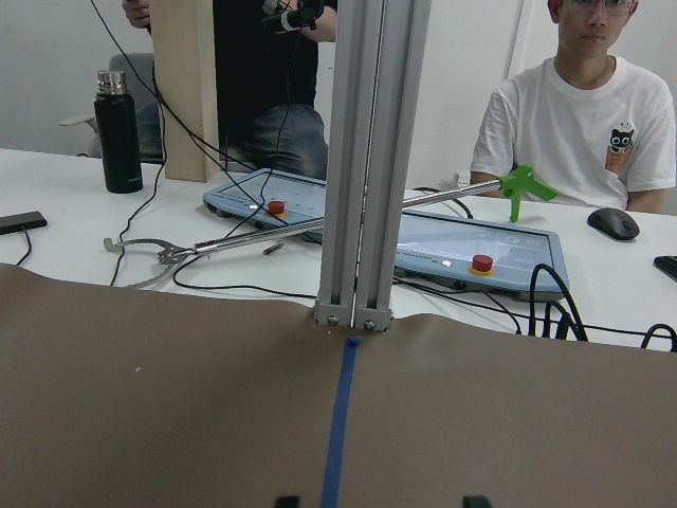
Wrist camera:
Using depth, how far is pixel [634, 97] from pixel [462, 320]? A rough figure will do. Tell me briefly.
The 3D distance between pixel [634, 97] and pixel [462, 320] comes to 913 millimetres.
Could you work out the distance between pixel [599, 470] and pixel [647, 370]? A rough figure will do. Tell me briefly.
distance from pixel [599, 470] to pixel [647, 370] is roughly 142 millimetres
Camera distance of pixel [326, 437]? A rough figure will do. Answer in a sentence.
As far as I can tell, pixel [326, 437] is 333 millimetres from the camera.
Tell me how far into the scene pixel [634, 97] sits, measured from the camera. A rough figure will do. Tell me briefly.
Pixel [634, 97] is at a depth of 1203 millimetres.
